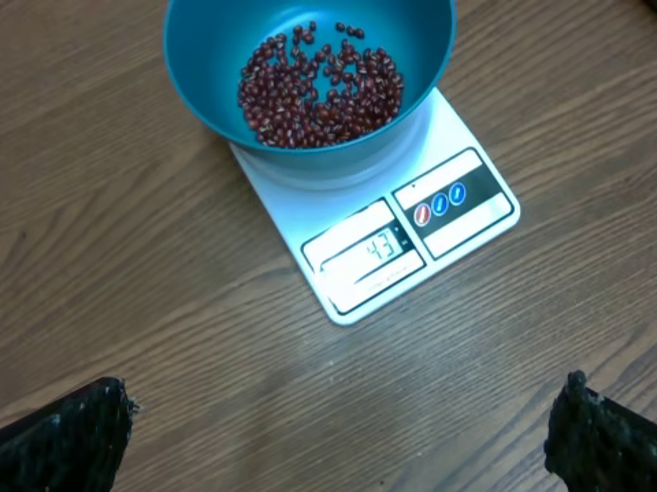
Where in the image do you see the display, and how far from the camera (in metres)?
(378,250), 0.302 metres

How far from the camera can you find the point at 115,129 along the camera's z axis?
0.371 meters

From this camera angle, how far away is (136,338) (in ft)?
1.058

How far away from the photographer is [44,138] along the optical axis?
376 mm

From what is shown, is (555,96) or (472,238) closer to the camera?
(472,238)

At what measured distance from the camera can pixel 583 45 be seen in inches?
13.65

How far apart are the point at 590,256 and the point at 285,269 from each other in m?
0.216

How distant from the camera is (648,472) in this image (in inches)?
2.56

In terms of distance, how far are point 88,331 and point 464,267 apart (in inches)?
10.82

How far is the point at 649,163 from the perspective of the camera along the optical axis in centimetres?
31.6

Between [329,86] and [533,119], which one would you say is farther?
[533,119]

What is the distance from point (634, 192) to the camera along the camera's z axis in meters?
0.312

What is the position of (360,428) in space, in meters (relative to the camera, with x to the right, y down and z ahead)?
(0.021, 0.120, 0.291)

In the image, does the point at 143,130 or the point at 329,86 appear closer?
the point at 329,86

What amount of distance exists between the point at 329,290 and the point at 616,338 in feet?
0.641

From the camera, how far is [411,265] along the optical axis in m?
0.299

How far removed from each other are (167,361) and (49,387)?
0.086m

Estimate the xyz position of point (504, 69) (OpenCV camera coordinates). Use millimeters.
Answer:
(141, -142, 348)
